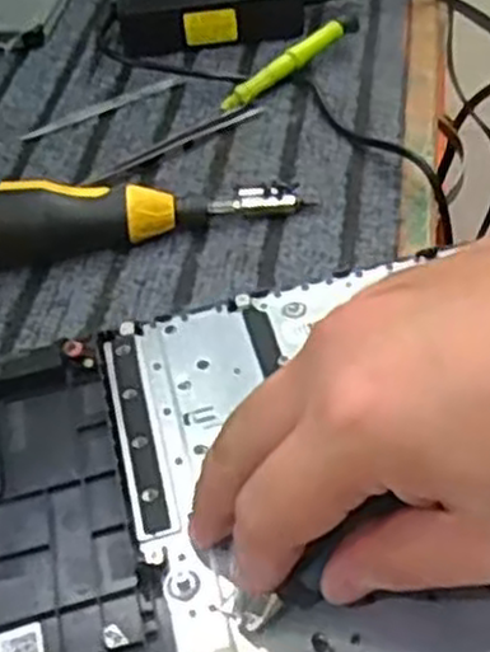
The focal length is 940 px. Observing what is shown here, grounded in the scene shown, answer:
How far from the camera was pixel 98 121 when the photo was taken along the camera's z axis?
1.715ft

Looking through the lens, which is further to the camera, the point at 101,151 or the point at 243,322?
the point at 101,151

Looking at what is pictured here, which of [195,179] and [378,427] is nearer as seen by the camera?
[378,427]

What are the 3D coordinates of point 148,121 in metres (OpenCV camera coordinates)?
(-0.053, -0.113, 0.516)

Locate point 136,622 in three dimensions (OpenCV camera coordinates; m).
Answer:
(-0.035, 0.096, 0.310)

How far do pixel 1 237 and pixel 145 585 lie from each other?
189mm

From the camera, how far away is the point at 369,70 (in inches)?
20.69

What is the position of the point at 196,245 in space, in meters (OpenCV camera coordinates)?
(-0.022, -0.038, 0.437)

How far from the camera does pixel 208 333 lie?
0.393 metres

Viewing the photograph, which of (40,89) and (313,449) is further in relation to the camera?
(40,89)

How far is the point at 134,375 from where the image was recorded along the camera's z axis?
1.254 feet

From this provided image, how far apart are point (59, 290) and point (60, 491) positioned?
4.44 inches

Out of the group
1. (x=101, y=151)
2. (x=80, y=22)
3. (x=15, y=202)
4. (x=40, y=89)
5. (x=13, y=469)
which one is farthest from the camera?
(x=80, y=22)

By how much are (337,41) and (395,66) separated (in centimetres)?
3.8

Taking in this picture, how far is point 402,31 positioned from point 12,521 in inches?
14.51

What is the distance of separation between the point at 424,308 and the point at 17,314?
23.4 centimetres

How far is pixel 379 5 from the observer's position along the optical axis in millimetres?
563

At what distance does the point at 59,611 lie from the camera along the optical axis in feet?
1.040

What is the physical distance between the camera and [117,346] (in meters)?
0.392

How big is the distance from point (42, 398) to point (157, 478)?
6.6cm

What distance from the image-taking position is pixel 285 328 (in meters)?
0.390

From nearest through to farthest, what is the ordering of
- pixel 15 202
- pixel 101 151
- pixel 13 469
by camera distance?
pixel 13 469, pixel 15 202, pixel 101 151

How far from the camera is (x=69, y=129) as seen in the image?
0.519 m
